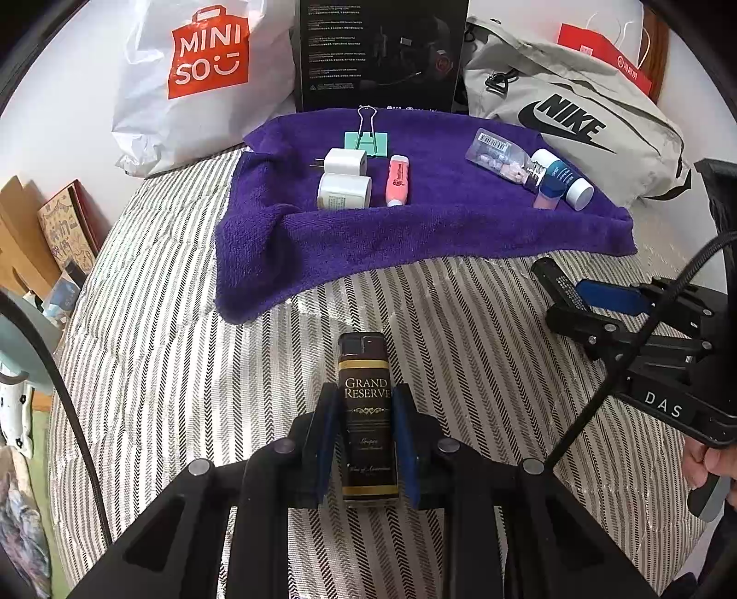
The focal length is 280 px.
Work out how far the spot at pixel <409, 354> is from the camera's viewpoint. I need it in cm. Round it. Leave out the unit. 14
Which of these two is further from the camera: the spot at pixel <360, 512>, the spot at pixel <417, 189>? spot at pixel <417, 189>
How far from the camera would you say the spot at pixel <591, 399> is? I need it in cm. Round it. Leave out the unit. 12
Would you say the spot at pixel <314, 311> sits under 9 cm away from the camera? nope
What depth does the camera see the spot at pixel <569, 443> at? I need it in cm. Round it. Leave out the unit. 11
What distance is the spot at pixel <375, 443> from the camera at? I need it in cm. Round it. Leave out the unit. 10
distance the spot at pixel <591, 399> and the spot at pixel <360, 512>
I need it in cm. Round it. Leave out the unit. 14
